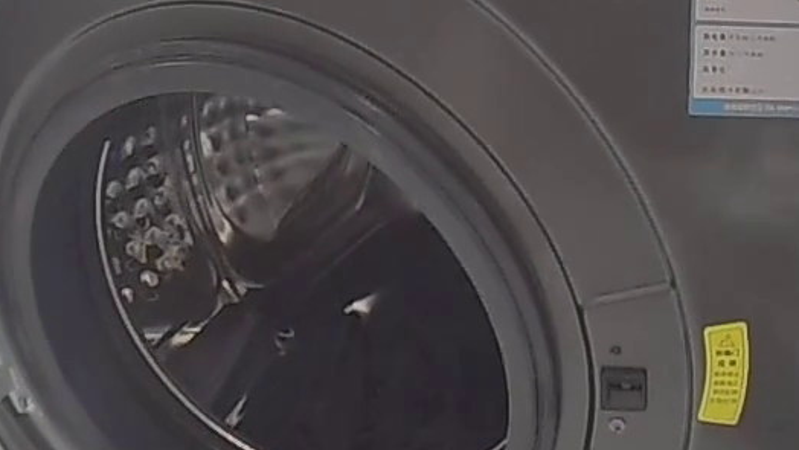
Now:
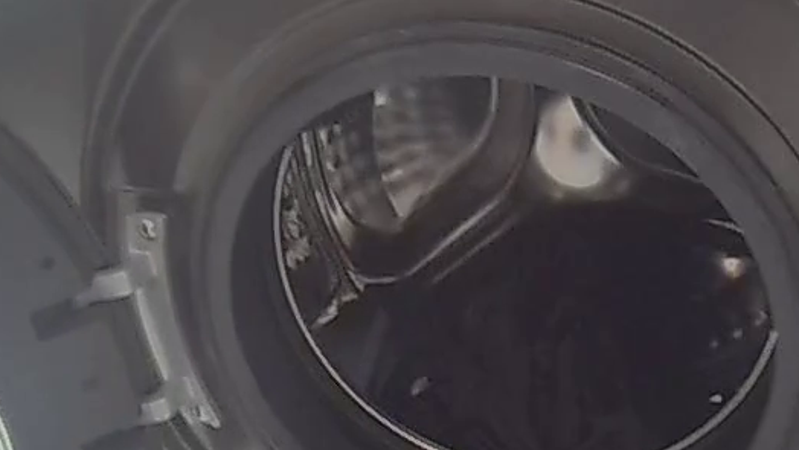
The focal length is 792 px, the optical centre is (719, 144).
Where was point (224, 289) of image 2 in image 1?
[28, 287]
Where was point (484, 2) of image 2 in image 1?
[206, 20]
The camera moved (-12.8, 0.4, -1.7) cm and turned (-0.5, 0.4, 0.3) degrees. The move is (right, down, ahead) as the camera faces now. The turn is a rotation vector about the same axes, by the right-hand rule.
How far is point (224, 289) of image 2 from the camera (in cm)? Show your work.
Same point in image 1: (28, 287)
Lens distortion: too large to triangulate
Depth ≈ 35.9 cm
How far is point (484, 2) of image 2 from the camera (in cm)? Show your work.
Same point in image 1: (206, 20)
Lens distortion: too large to triangulate
Depth ≈ 32.1 cm
